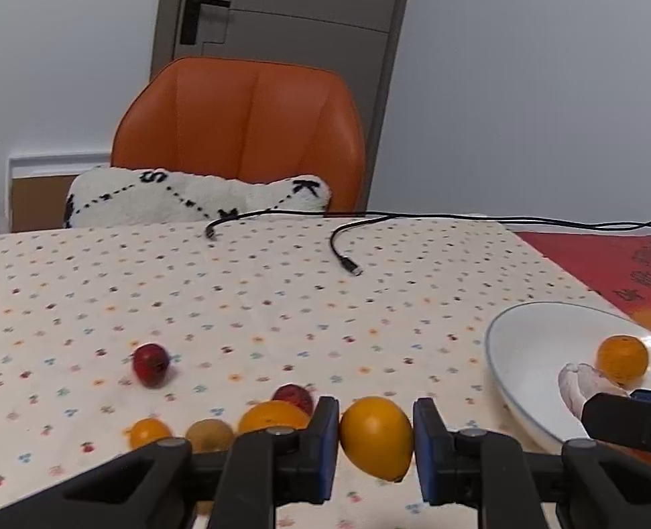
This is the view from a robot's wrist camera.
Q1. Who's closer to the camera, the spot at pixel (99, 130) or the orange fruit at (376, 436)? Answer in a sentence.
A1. In the comparison between the spot at pixel (99, 130) and the orange fruit at (376, 436), the closer to the camera is the orange fruit at (376, 436).

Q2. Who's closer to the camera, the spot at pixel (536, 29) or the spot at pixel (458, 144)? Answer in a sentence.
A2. In the comparison between the spot at pixel (536, 29) and the spot at pixel (458, 144), the closer to the camera is the spot at pixel (536, 29).

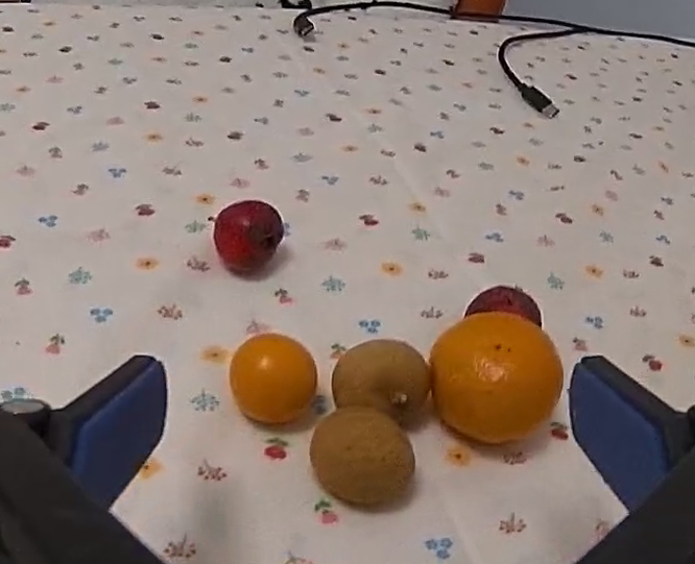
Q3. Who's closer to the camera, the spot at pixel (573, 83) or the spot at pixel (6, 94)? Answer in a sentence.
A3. In the comparison between the spot at pixel (573, 83) and the spot at pixel (6, 94), the closer to the camera is the spot at pixel (6, 94).

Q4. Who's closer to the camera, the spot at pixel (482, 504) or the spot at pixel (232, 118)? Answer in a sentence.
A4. In the comparison between the spot at pixel (482, 504) and the spot at pixel (232, 118), the closer to the camera is the spot at pixel (482, 504).

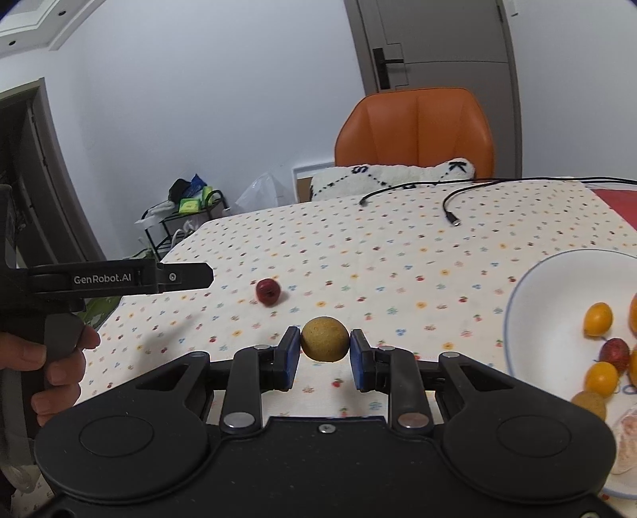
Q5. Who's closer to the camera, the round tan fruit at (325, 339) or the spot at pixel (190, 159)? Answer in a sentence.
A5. In the comparison between the round tan fruit at (325, 339) and the spot at pixel (190, 159), the closer to the camera is the round tan fruit at (325, 339).

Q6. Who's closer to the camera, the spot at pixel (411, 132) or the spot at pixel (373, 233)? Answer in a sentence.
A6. In the comparison between the spot at pixel (411, 132) and the spot at pixel (373, 233), the closer to the camera is the spot at pixel (373, 233).

